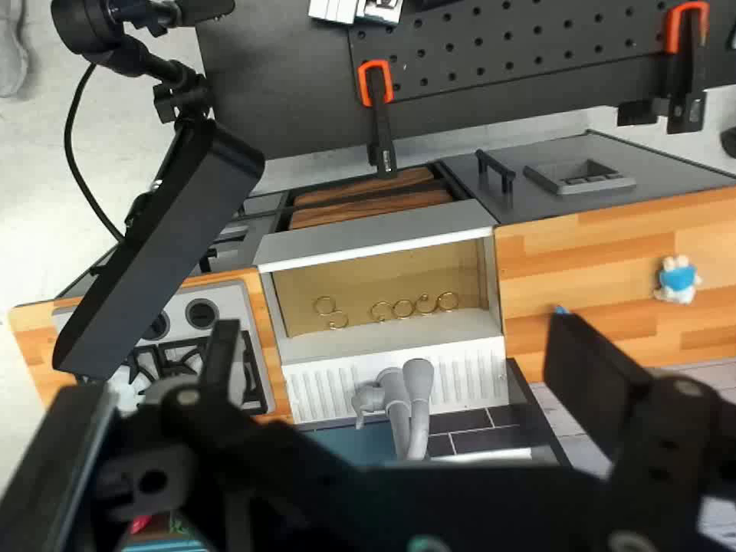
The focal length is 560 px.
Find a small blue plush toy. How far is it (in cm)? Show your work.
Location: (678, 274)
Edge pixels: (673, 302), (686, 257)
Size in pixels = sqrt((686 - 673)^2 + (302 - 257)^2) = 47 px
Physical size: about 5.8 cm
Distance = focal length * physical size / size in pixels = 560 * 5.8 / 47 = 69.1 cm
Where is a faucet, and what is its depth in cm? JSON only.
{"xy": [399, 393], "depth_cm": 81.9}
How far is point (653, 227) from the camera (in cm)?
71.5
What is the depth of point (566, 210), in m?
0.754
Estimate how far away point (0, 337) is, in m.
1.621
